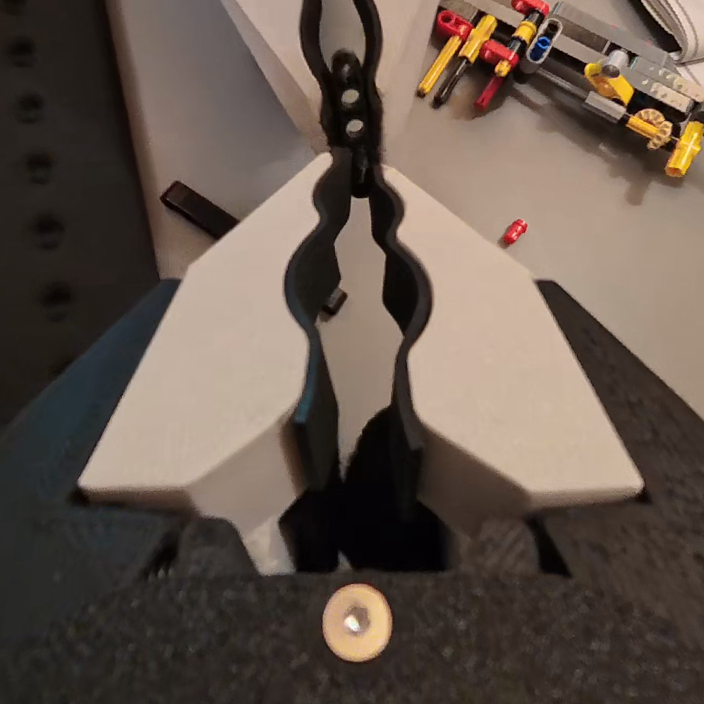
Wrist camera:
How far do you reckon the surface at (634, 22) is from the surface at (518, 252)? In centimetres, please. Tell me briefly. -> Measured in 3D, the distance from the surface at (634, 22) to the surface at (518, 252) is 14.9 cm.
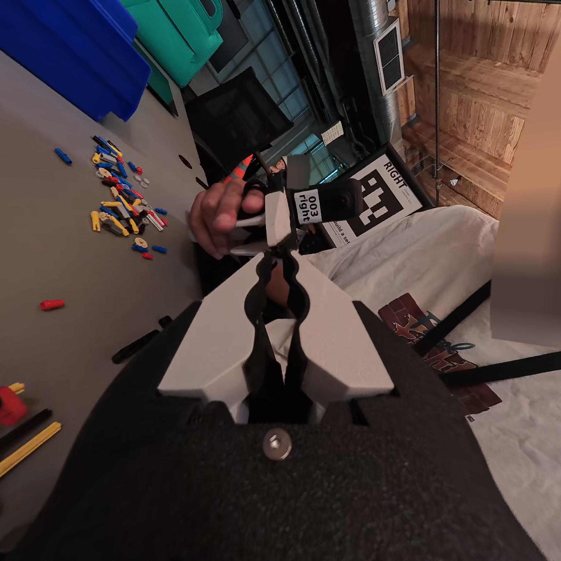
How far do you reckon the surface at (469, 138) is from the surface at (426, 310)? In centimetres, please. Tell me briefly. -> Measured in 3D, the distance from the surface at (469, 138) to the surface at (426, 310) is 476.5 cm.
